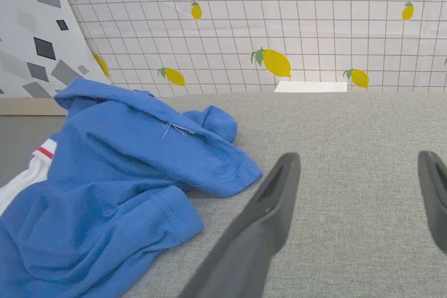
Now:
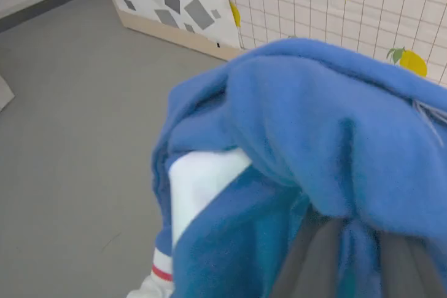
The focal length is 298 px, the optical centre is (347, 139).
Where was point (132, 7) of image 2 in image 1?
[0, 91]
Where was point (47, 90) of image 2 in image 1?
out of view
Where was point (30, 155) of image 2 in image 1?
out of view
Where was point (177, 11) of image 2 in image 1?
[45, 79]
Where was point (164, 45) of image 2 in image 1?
[41, 120]
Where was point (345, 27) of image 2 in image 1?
[206, 45]
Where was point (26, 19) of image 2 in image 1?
out of view
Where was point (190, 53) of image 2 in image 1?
hidden
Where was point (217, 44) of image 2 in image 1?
hidden
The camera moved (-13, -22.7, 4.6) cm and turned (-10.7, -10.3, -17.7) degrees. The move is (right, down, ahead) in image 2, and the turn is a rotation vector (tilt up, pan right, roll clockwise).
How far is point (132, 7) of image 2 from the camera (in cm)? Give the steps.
Match in image 1: (0, 91)
Lens distortion: too large to triangulate
Depth by eye ≈ 104.9 cm
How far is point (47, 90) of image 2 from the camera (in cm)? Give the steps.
Match in image 1: out of view, so can't triangulate
Depth by eye ≈ 92.9 cm
